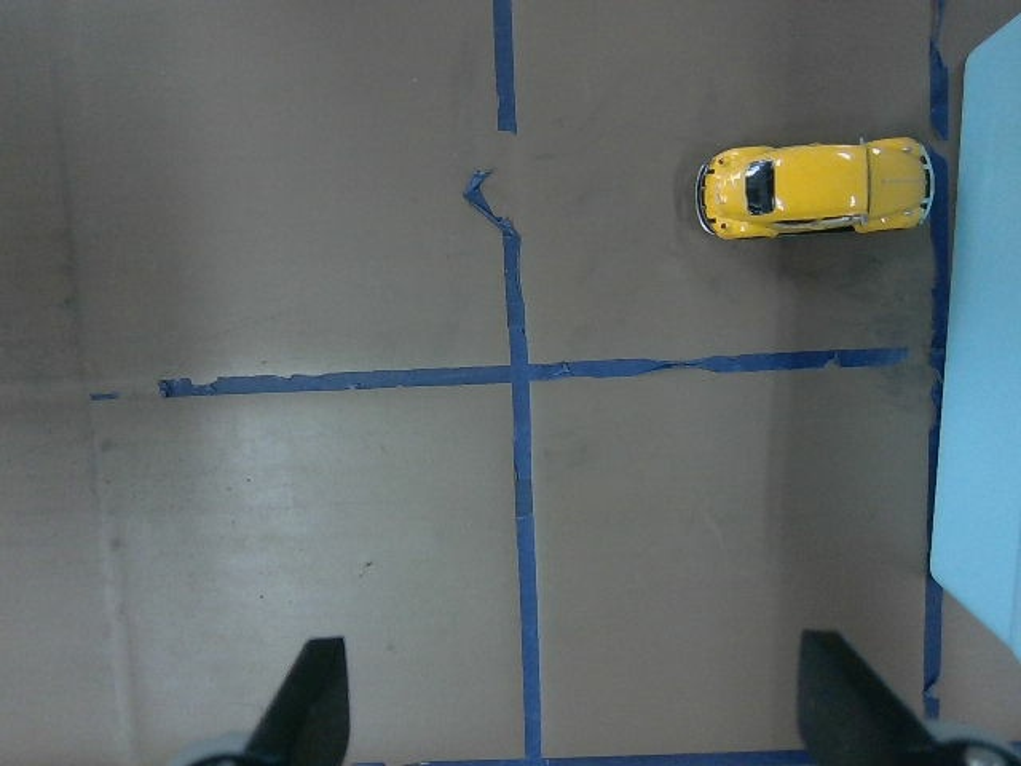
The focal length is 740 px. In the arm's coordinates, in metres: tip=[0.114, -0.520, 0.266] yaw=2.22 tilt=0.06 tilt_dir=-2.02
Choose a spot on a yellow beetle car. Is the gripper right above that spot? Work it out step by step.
Yellow beetle car: at (863, 187)
Going straight down, the gripper lands at: (549, 464)
Error right in the picture ≈ 0.158 m
Error up in the picture ≈ 0.145 m
Picture right, in the arm's axes = (cos(yaw), sin(yaw)) = (cos(2.22), sin(2.22)) = (-0.605, 0.797)
Picture up, in the arm's axes = (-sin(yaw), cos(yaw)) = (-0.797, -0.605)
Move = error right × picture right + error up × picture up = 0.158 × (-0.605, 0.797) + 0.145 × (-0.797, -0.605) = (-0.211, 0.038) m
New position = tip + move = (0.114, -0.520) + (-0.211, 0.038) = (-0.097, -0.482) m
Length of the move = √((-0.211)² + 0.038²) = 0.214 m
Lined up (within 0.02 m)? 0.214 ≥ 0.02, so no
